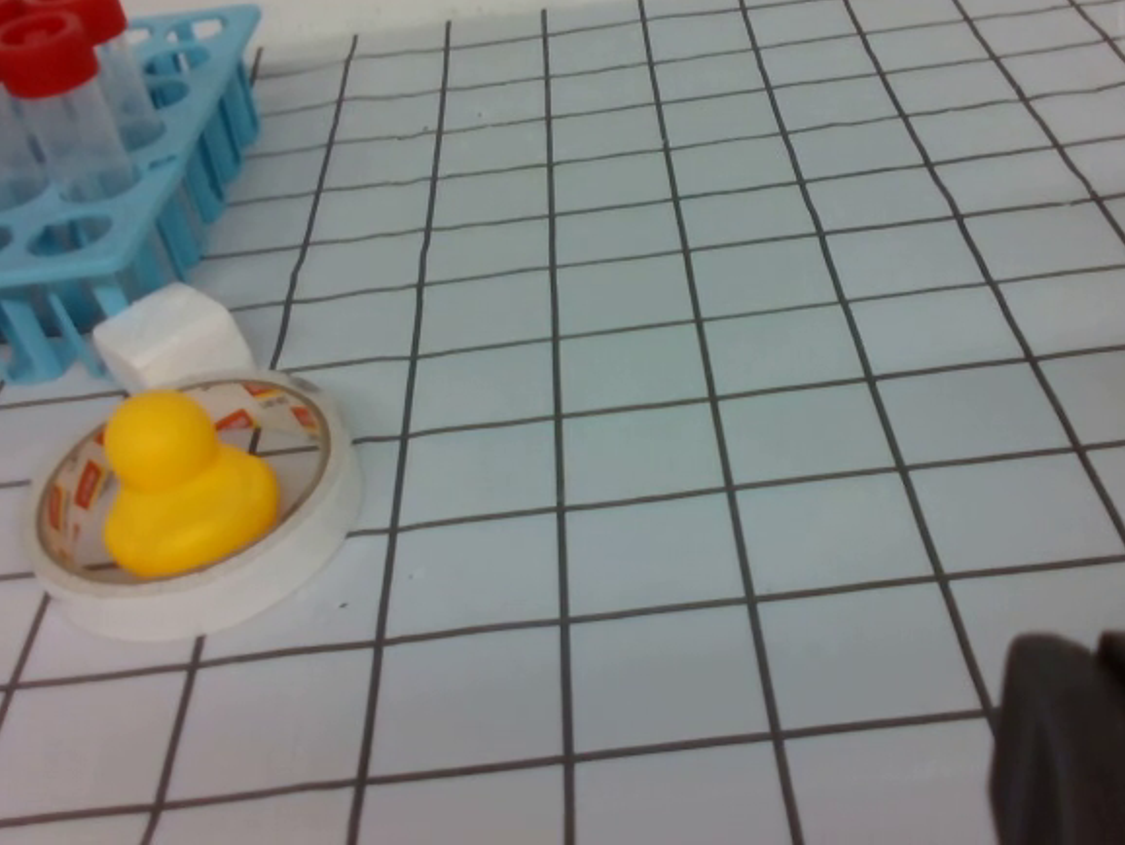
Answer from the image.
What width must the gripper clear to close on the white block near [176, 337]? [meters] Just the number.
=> 0.04
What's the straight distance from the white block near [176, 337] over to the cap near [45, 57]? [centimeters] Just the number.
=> 9
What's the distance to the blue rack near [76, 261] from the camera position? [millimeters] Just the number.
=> 364
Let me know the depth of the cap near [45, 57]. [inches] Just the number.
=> 14
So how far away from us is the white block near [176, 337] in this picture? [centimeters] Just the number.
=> 37
